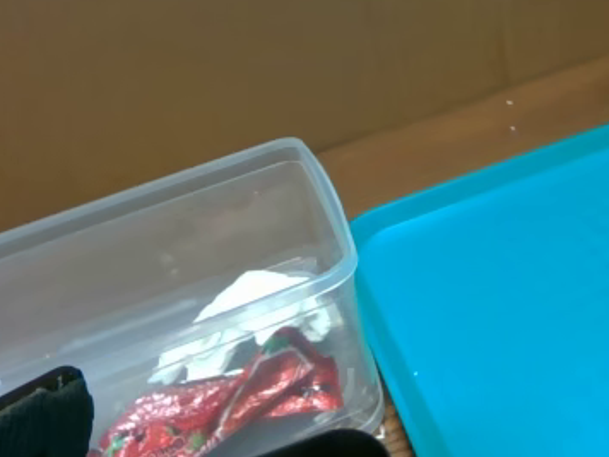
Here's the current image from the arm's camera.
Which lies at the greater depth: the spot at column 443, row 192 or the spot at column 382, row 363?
The spot at column 443, row 192
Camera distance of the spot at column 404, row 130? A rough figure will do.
Around 24 inches
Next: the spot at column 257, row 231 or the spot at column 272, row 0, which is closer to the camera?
The spot at column 257, row 231
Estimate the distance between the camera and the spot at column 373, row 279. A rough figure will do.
Around 16 inches
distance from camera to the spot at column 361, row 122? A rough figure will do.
Around 24 inches
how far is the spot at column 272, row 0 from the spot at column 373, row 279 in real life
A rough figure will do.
Around 12 inches
